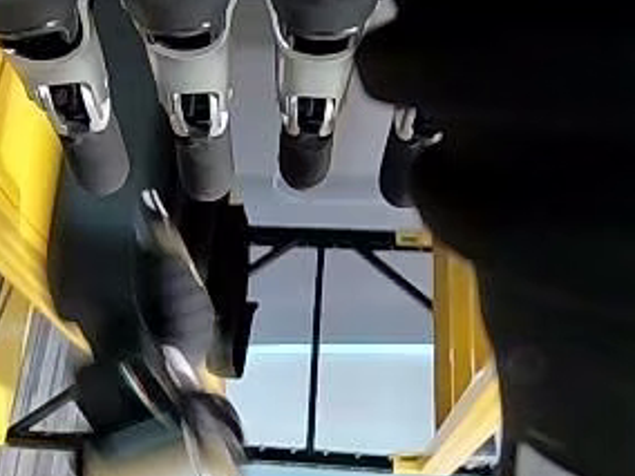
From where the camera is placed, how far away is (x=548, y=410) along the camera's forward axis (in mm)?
68

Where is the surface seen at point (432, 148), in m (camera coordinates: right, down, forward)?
(0.011, -0.008, 0.071)

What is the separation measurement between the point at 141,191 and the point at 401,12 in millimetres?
206

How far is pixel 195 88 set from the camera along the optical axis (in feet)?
0.526

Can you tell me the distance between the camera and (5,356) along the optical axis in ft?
3.472

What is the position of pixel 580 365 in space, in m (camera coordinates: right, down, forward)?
(0.023, 0.011, 0.064)

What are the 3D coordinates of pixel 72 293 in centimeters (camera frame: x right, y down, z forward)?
(-8.9, 2.0, 24.6)

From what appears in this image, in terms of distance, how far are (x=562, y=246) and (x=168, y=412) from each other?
22.8cm

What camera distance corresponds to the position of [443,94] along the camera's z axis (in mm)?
62

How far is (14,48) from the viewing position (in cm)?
12.2

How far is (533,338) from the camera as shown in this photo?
0.217 feet

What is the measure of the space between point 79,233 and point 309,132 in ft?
0.329

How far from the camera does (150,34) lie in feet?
0.474

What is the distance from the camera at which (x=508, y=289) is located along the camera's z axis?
0.066 metres

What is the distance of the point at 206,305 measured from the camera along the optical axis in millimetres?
283
